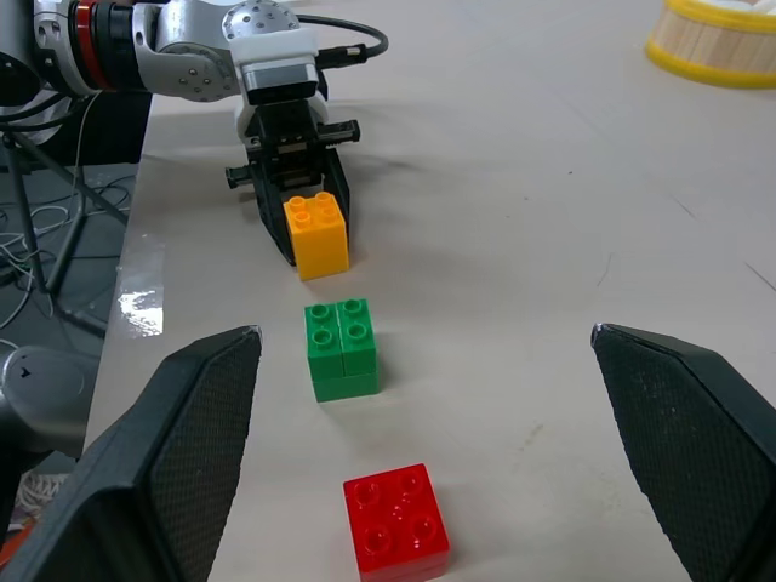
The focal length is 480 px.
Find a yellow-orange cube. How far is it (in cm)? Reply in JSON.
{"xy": [317, 234], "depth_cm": 27.2}
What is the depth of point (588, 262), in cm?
30.0
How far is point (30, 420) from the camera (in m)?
0.338
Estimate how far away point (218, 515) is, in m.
0.075
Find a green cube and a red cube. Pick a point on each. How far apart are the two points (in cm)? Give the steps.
Green cube: at (336, 352), depth ≈ 21.2 cm
Red cube: at (397, 523), depth ≈ 16.2 cm
Offset across the image ≈ 5.7 cm
Depth offset = 21.2 − 16.2 = 5.0 cm
Distance = √(offset across the image² + depth offset²) = √(5.7² + 5.0²) = 7.6 cm
